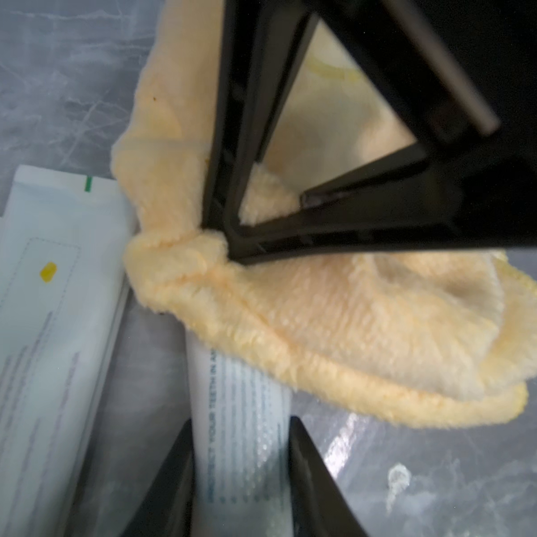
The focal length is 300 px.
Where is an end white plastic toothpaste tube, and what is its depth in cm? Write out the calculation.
Location: (240, 403)
Endpoints: (193, 435), (287, 433)
Apparent size = √((287 - 193)² + (435 - 433)²) = 94 px
True size ≈ 2.5 cm
Depth = focal length · true size / apparent size = 300 · 2.5 / 94 = 8.0 cm
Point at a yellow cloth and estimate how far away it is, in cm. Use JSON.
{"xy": [416, 338], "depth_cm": 7.3}
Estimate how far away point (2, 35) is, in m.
0.122
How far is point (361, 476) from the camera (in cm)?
9.8
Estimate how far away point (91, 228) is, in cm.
10.5
